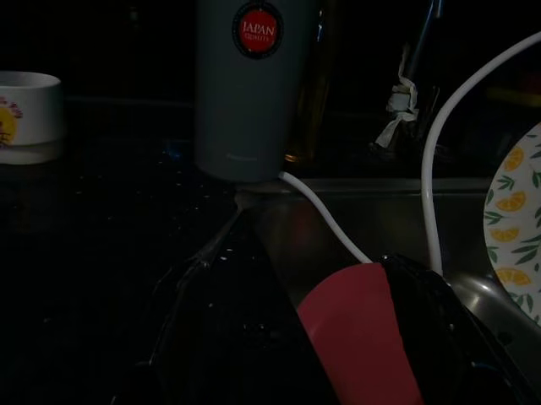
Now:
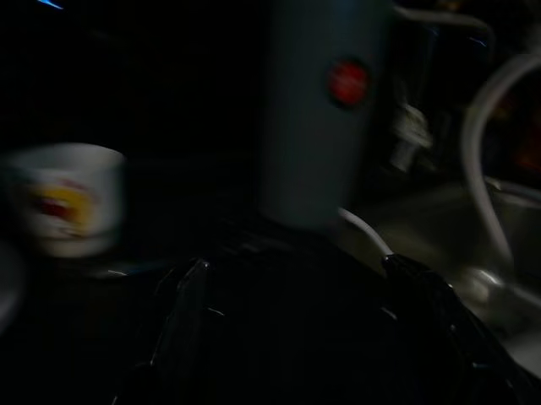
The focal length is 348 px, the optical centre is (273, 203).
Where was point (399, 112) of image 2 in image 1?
[391, 83]
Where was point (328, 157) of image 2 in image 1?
[243, 107]
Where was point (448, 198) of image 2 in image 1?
[439, 186]
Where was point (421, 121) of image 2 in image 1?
[411, 93]
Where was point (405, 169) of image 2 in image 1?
[386, 146]
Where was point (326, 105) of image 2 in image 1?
[236, 53]
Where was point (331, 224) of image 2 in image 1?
[254, 178]
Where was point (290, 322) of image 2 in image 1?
[124, 239]
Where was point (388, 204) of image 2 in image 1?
[353, 178]
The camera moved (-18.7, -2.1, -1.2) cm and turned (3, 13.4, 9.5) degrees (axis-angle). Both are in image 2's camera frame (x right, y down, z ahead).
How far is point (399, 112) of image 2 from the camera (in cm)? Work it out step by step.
Same point in image 1: (391, 83)
Lens distortion: small
With the camera's turn undone = (391, 83) rotated by (-3, -13.4, -9.5) degrees = (286, 97)
Shift in x = 286 − 399 = -113 px
Pixels from centre = 286 − 273 = 13 px
Depth = (focal length × move right − pixels from centre × move ahead) ÷ shift = (348 × (-18.7) − 13 × (-1.2)) ÷ (-113) = (-6507.6 − (-15.6)) ÷ (-113) = -6492 ÷ (-113) = 57.5 cm
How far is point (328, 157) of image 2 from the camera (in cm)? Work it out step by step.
Same point in image 1: (243, 107)
Lens distortion: small
With the camera's turn undone = (243, 107) rotated by (-3, -13.4, -9.5) degrees = (144, 135)
Shift in x = 144 − 328 = -184 px
Pixels from centre = 144 − 273 = -129 px
Depth = (focal length × move right − pixels from centre × move ahead) ÷ shift = (348 × (-18.7) − (-129) × (-1.2)) ÷ (-184) = (-6507.6 − 154.8) ÷ (-184) = -6662.4 ÷ (-184) = 36.2 cm
